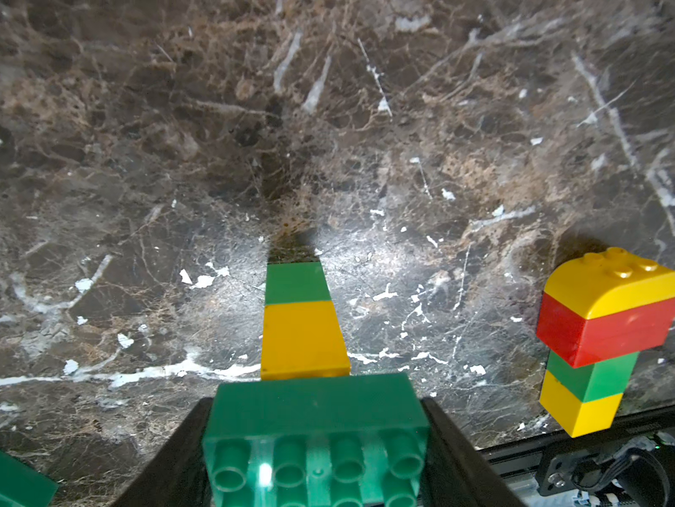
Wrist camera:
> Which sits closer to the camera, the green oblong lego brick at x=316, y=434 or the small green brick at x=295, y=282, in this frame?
green oblong lego brick
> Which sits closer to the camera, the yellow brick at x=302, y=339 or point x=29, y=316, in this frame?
yellow brick at x=302, y=339
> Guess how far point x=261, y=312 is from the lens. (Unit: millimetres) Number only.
173
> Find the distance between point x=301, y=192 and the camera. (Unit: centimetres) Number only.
14.9
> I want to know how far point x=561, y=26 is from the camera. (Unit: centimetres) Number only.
14.5
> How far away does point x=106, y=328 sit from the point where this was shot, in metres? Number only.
0.156
